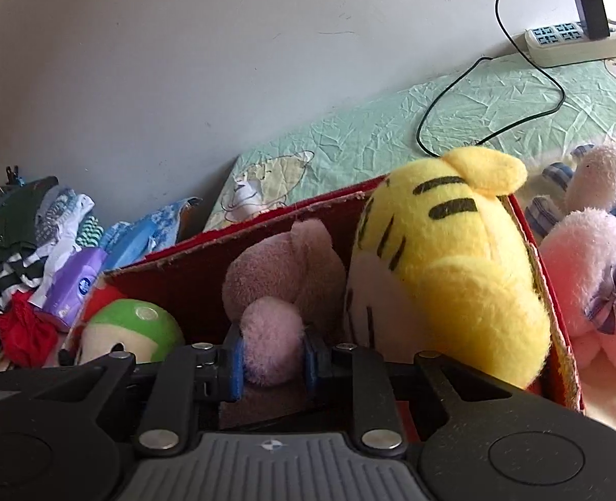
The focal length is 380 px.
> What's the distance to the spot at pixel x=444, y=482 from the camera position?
Looks like 1.9 inches.
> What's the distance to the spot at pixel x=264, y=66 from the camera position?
Looks like 22.0 inches.
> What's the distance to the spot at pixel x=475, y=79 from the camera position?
Looks like 18.8 inches.
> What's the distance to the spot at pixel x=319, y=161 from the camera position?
Looks like 20.2 inches.
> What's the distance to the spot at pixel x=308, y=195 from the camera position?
Looks like 18.3 inches.
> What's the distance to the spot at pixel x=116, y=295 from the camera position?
Looks like 11.0 inches.
